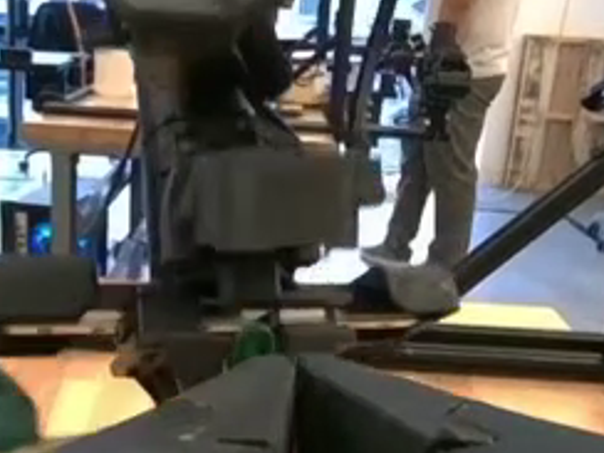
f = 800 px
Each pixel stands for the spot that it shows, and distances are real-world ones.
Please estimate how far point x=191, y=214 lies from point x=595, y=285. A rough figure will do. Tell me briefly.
Straight-line distance, point x=191, y=214 to point x=595, y=285: 327 cm.

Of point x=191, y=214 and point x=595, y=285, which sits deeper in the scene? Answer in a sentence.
As for point x=191, y=214 and point x=595, y=285, the farther away is point x=595, y=285.

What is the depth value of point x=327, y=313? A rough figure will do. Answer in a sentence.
From where the picture was taken, point x=327, y=313 is about 31 cm away.

